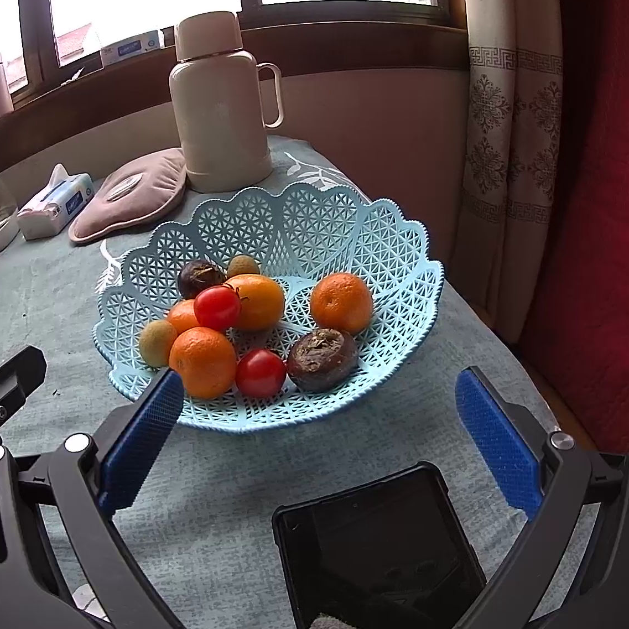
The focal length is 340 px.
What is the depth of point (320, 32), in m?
0.58
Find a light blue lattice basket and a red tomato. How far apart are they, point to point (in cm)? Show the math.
Light blue lattice basket: pixel (303, 234), depth ≈ 28.5 cm
Red tomato: pixel (260, 373), depth ≈ 17.8 cm
Gap in the image plane ≈ 9.0 cm
Depth gap = 28.5 - 17.8 = 10.7 cm
Total distance = sqrt(gap in the image plane^2 + depth gap^2) = sqrt(9.0^2 + 10.7^2) = 14.0 cm
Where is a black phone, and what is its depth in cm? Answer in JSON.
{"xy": [380, 556], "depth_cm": 10.0}
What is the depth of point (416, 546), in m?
0.10
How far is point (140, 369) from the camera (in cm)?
17.3
